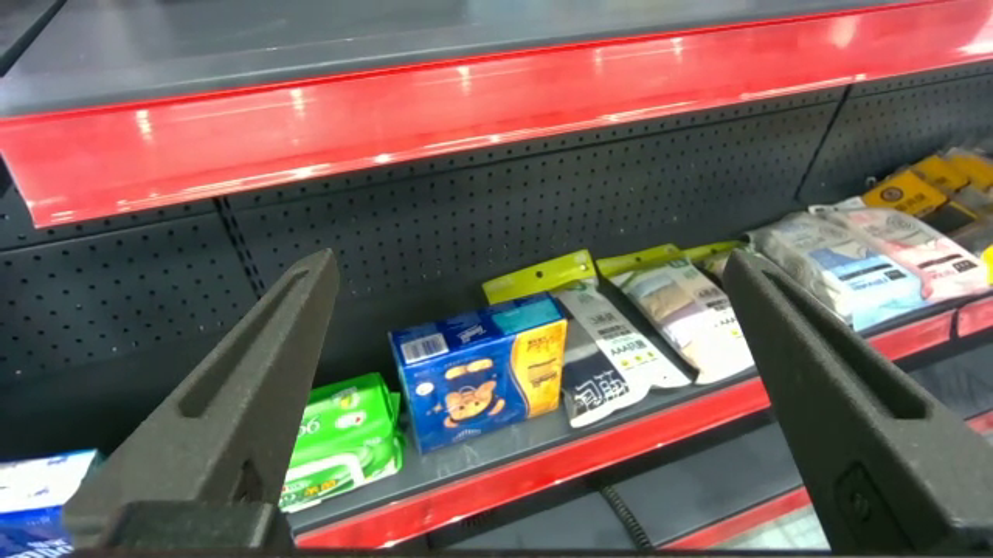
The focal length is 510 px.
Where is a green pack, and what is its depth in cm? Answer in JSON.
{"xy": [349, 440], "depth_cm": 44.2}
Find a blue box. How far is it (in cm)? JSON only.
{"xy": [481, 358], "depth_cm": 46.5}
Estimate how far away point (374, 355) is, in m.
0.698
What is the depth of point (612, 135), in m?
0.624
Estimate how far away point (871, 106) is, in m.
0.758
